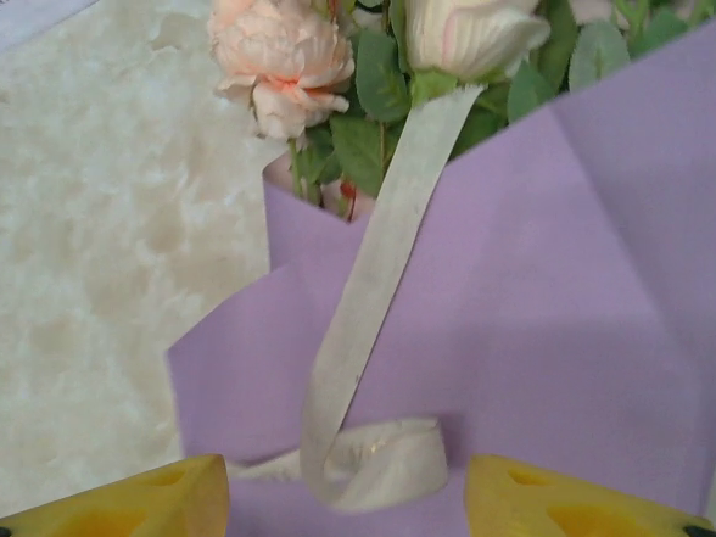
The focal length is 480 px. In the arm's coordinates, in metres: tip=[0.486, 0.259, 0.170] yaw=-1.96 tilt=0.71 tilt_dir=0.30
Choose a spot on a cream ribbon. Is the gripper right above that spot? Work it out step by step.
Cream ribbon: pixel (380, 465)
Spot straight below the gripper: (487, 399)
Error right in the picture ≈ -0.040 m
Error up in the picture ≈ -0.028 m
Picture right, in the arm's axes = (cos(yaw), sin(yaw)) = (cos(-1.96), sin(-1.96)) = (-0.379, -0.925)
Picture up, in the arm's axes = (-sin(yaw), cos(yaw)) = (0.925, -0.379)
Move = error right × picture right + error up × picture up = -0.040 × (-0.379, -0.925) + (-0.028) × (0.925, -0.379) = (-0.011, 0.048) m
Goal = tip + move = (0.486, 0.259) + (-0.011, 0.048) = (0.475, 0.307) m
Length of the move = √((-0.011)² + 0.048²) = 0.049 m
Lined up (within 0.02 m)? 0.049 ≥ 0.02, so no
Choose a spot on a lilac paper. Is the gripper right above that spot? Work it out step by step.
Lilac paper: pixel (558, 323)
Spot straight below the gripper: (487, 399)
Error right in the picture ≈ 0.030 m
Error up in the picture ≈ 0.032 m
Picture right, in the arm's axes = (cos(yaw), sin(yaw)) = (cos(-1.96), sin(-1.96)) = (-0.379, -0.925)
Picture up, in the arm's axes = (-sin(yaw), cos(yaw)) = (0.925, -0.379)
Move = error right × picture right + error up × picture up = 0.030 × (-0.379, -0.925) + 0.032 × (0.925, -0.379) = (0.018, -0.040) m
Goal = tip + move = (0.486, 0.259) + (0.018, -0.040) = (0.504, 0.219) m
Length of the move = √(0.018² + (-0.040)²) = 0.044 m
Lined up (within 0.02 m)? 0.044 ≥ 0.02, so no
